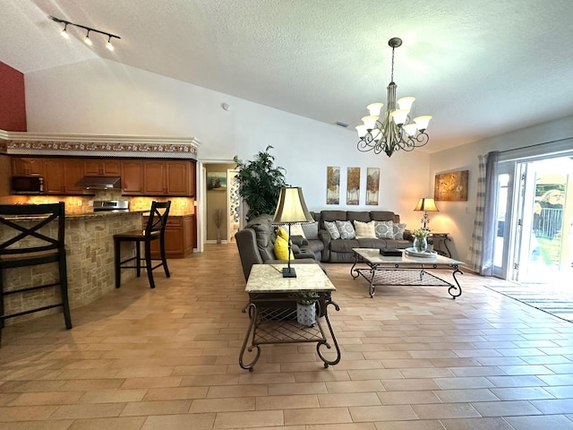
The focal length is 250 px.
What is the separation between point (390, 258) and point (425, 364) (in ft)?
5.76

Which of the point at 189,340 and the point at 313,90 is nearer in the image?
the point at 189,340

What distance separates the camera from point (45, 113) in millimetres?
5676

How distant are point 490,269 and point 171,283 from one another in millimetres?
5300

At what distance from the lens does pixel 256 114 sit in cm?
596

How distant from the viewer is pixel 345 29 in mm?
2682

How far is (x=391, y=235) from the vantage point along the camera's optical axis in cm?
542

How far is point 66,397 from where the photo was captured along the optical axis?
161 cm

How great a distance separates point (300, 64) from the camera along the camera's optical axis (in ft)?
11.9

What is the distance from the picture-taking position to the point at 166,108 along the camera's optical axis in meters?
5.81

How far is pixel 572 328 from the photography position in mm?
2576

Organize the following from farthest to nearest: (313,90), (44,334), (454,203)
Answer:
(454,203) > (313,90) > (44,334)

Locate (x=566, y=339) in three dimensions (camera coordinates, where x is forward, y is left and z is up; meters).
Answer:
(2.35, -2.60, -1.16)

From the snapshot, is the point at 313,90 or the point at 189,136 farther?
the point at 189,136

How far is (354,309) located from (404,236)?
3.07 meters

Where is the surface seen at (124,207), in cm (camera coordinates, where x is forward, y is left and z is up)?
(533, 342, 16)

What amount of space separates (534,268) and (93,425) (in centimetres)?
583

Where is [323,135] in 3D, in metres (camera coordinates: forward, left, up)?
(6.07, -0.89, 1.90)

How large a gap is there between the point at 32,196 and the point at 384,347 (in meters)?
7.25

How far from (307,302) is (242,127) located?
480 centimetres

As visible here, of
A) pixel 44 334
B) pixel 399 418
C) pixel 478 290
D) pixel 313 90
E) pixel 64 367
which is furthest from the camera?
pixel 313 90

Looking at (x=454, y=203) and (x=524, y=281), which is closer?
(x=524, y=281)

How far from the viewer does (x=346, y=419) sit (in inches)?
57.6
